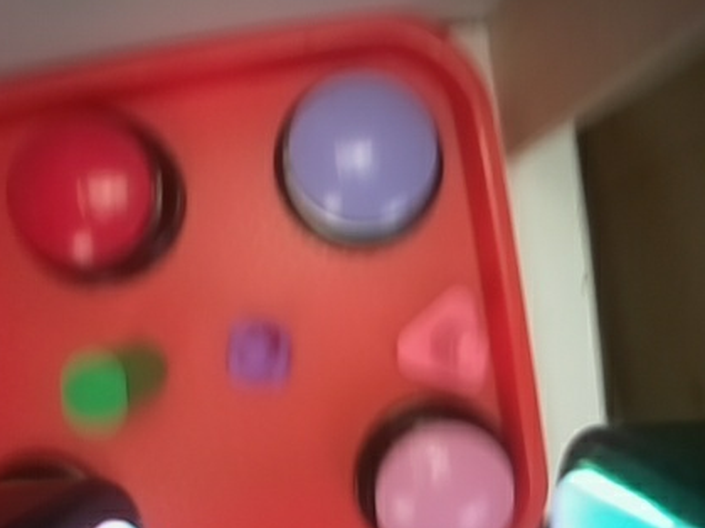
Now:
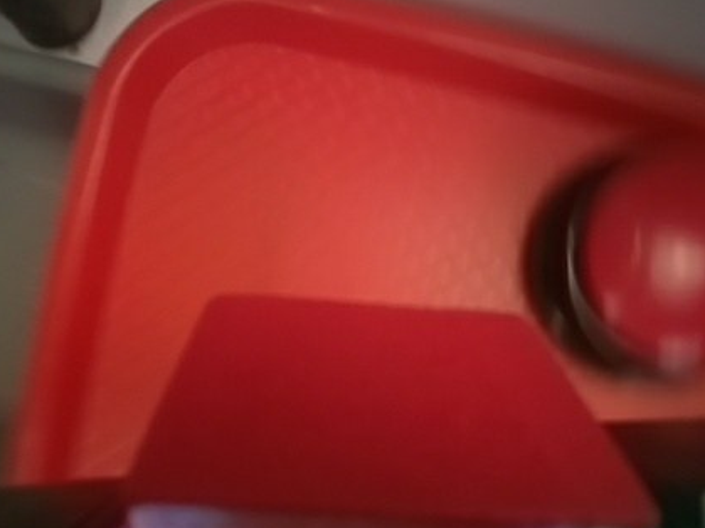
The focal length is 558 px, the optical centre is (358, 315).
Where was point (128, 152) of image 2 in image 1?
out of view
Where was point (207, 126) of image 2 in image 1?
out of view
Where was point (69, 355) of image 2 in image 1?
out of view
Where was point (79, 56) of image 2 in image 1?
out of view
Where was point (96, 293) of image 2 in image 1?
out of view
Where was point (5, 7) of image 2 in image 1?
out of view
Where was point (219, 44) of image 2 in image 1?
out of view
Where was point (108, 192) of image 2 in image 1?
out of view
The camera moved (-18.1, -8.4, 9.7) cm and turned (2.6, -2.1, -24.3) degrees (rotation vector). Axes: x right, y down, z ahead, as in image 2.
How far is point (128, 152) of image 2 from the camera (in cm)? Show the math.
Same point in image 1: out of view, so can't triangulate
Estimated depth ≈ 17.5 cm
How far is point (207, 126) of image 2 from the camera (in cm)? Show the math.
Same point in image 1: out of view, so can't triangulate
Estimated depth ≈ 18.0 cm
